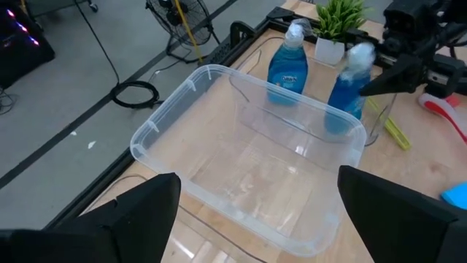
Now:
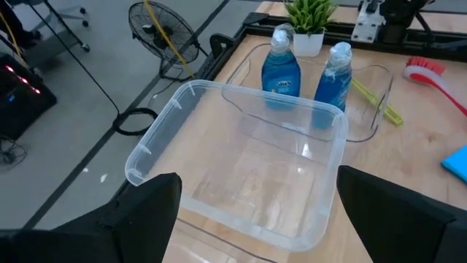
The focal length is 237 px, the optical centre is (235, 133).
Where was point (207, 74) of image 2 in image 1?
[223, 61]
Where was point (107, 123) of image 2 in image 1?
[104, 89]
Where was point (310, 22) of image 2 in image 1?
[338, 29]
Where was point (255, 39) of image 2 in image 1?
[276, 34]
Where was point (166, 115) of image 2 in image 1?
[179, 95]
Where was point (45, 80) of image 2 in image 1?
[46, 32]
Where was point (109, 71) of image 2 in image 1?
[115, 37]
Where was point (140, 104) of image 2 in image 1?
[141, 77]
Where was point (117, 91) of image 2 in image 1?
[120, 59]
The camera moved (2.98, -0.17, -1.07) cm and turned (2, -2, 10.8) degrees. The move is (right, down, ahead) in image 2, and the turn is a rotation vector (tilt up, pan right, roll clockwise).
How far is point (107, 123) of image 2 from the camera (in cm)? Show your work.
In image 1: (104, 89)
Lens distortion: small
With the camera's turn undone = (104, 89) rotated by (-2, 2, -10.8) degrees = (110, 122)
Disparity in x = 110 − 107 = 3 px, too small to triangulate
Depth ≈ 183.4 cm
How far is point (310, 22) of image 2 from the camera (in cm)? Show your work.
In image 1: (338, 29)
Lens distortion: small
With the camera's turn undone = (338, 29) rotated by (-2, 2, -10.8) degrees = (326, 19)
Disparity in x = 326 − 310 = 16 px
Pixels from centre = 326 − 235 = 91 px
Depth = (focal length × move right − pixels from centre × move ahead) ÷ disparity = (237 × 2.98 − 91 × (-1.07)) ÷ 16 = (706.26 − (-97.37)) ÷ 16 = 803.63 ÷ 16 = 50.2 cm
